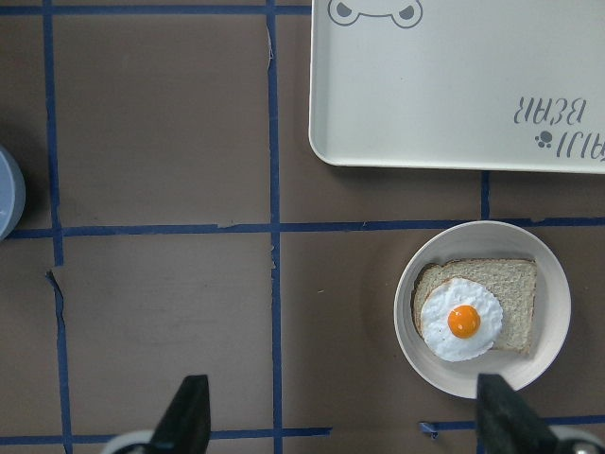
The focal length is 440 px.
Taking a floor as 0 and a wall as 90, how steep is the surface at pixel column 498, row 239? about 39°
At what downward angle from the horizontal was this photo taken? about 86°
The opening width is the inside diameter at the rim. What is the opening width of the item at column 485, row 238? about 0.190 meters
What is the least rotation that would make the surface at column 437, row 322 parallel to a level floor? about 11°
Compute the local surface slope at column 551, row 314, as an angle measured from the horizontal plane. about 42°
